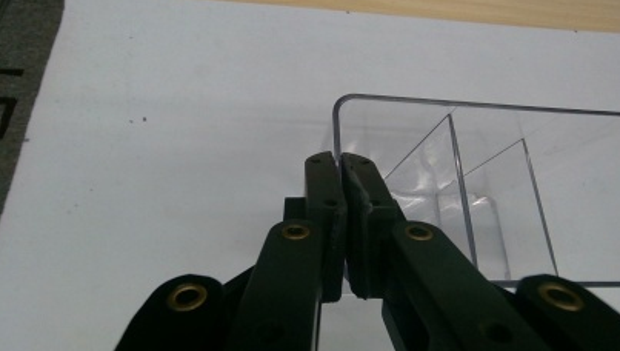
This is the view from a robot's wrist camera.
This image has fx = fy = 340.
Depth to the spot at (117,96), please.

21.1 centimetres

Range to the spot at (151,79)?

21.8 centimetres

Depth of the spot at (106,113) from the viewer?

20.6 centimetres

